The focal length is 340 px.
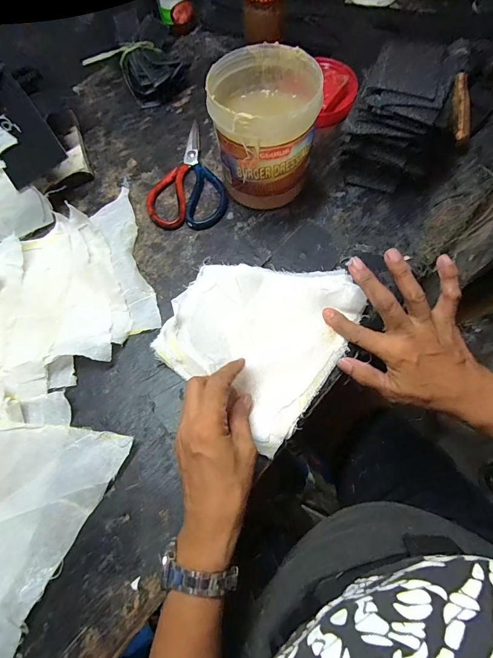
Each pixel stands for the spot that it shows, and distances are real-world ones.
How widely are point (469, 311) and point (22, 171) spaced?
1.199 meters

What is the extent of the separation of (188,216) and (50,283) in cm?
18.4

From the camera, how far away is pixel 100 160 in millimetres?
491

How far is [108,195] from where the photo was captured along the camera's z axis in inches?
18.43

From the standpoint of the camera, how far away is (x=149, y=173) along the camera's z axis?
0.475 metres

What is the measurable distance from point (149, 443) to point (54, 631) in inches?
6.26

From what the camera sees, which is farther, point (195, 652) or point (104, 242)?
point (104, 242)

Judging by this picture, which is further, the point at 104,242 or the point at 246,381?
the point at 104,242

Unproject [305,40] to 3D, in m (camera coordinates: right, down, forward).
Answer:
(0.096, -0.467, 0.550)

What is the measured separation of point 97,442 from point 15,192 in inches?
12.59

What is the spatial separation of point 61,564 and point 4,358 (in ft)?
0.691

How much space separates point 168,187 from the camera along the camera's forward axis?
462 mm

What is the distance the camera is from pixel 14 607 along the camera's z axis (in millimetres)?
277

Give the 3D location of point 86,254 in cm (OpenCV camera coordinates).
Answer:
(-19.6, -9.1, 41.5)

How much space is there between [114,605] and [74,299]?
0.987 ft

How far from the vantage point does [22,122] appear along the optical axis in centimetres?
40.4

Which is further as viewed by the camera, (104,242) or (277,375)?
(104,242)

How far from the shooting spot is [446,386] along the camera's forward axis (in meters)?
0.307

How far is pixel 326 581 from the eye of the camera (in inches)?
11.77

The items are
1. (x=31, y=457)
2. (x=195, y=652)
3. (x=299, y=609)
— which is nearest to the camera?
(x=195, y=652)

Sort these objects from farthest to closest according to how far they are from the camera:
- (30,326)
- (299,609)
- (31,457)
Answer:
(30,326) > (31,457) > (299,609)

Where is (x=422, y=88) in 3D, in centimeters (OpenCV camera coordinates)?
(18.3, -24.9, 35.3)

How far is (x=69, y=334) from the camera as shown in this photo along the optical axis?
0.368 metres
